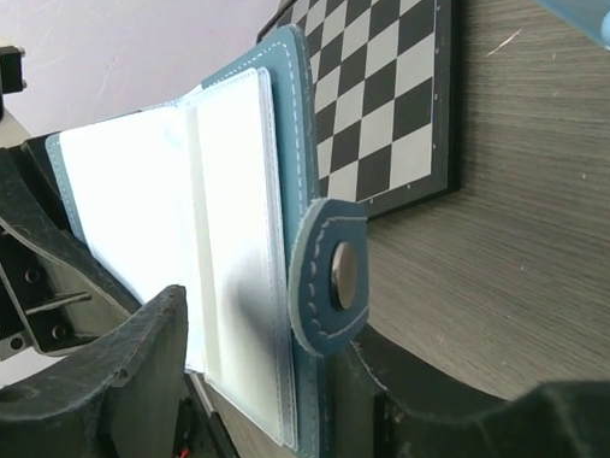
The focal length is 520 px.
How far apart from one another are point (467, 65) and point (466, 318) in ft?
0.552

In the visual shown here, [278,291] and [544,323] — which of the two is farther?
[544,323]

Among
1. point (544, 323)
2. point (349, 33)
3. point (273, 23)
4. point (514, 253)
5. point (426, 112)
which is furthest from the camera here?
point (273, 23)

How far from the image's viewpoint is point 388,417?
0.195 ft

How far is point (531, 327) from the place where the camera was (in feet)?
0.864

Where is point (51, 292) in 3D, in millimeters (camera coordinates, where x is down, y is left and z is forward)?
(30, 122, 238)

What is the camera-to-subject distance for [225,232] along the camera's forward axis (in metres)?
0.144

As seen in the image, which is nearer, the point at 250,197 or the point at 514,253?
the point at 250,197

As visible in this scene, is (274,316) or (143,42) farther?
(143,42)

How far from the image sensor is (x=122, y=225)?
195mm

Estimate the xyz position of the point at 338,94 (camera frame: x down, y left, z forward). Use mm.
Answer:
(-113, -27, 444)

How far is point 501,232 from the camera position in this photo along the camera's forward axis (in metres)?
0.295

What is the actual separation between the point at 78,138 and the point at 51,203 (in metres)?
0.055

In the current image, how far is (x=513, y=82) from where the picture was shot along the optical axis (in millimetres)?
318

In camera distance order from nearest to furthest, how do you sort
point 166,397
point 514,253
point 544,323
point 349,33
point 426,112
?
1. point 166,397
2. point 544,323
3. point 514,253
4. point 426,112
5. point 349,33

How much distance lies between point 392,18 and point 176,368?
362 millimetres

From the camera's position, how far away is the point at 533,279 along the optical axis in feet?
0.887

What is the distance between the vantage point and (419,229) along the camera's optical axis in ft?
1.142

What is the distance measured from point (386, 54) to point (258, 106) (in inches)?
12.15

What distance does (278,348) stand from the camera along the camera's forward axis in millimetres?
129

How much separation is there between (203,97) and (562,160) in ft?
0.679

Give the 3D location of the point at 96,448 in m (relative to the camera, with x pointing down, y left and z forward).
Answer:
(0.026, 0.025, 0.059)

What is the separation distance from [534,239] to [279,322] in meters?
0.194
